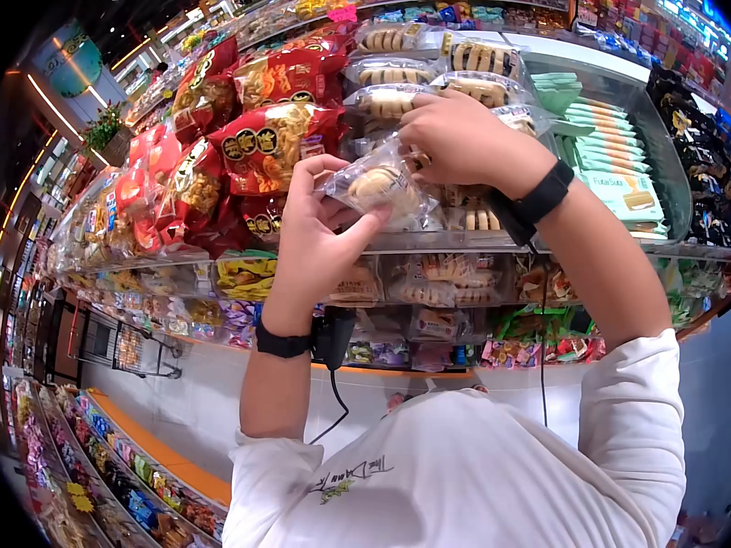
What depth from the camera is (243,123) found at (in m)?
0.24

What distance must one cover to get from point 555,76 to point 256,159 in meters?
0.41

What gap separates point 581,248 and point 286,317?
10.63 inches

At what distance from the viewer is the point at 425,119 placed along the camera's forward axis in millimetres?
235

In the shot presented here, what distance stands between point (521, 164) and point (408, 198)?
11.5 cm

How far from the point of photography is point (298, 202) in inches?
9.05

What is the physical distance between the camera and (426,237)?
14.95 inches

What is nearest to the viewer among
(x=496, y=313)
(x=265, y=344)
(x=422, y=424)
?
(x=265, y=344)

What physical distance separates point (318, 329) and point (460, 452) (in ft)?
0.68

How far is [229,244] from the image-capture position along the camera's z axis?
0.36m

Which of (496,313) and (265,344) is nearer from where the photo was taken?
(265,344)

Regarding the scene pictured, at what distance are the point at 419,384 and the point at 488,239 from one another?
1.28 metres

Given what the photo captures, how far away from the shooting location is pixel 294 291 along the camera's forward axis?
23.9 centimetres

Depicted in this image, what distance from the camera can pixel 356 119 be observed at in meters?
0.36

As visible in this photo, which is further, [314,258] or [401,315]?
[401,315]

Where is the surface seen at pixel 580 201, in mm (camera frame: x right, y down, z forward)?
(176, -61, 174)

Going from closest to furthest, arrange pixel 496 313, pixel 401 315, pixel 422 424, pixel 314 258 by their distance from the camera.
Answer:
1. pixel 314 258
2. pixel 422 424
3. pixel 496 313
4. pixel 401 315

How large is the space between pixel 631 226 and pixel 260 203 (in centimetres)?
48.4

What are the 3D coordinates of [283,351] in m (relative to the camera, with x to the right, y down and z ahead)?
(-0.081, 0.076, 0.259)

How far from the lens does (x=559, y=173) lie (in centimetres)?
17.7

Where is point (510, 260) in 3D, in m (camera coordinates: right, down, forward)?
(0.275, -0.026, 0.481)

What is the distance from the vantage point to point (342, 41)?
304 millimetres
